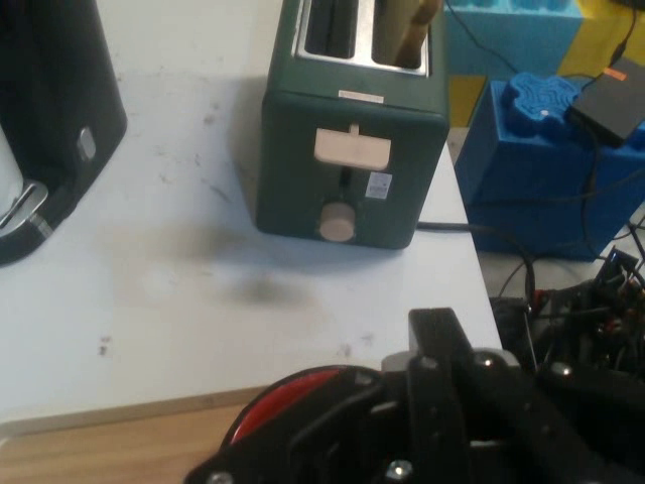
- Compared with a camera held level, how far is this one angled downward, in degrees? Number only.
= 52
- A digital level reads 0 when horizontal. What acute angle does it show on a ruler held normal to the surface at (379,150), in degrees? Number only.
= 84
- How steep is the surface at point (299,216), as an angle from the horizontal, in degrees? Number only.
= 87
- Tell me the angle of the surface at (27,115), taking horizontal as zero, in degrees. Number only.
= 90
